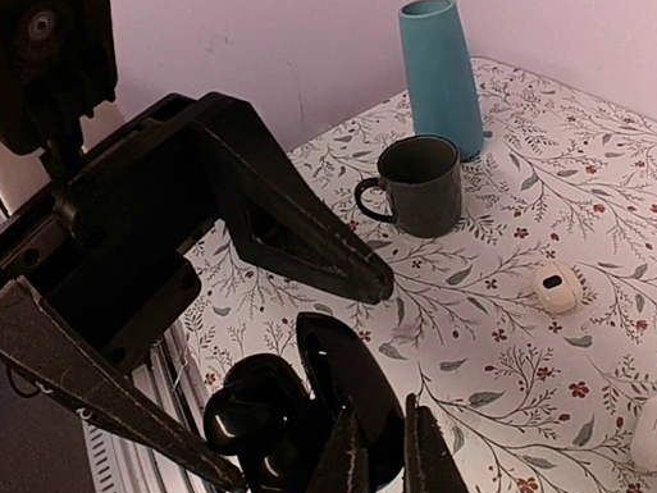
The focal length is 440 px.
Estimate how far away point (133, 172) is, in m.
0.118
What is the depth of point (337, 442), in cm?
7.2
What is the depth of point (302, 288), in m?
0.484
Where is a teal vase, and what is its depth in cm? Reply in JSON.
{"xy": [434, 46], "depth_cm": 49.1}
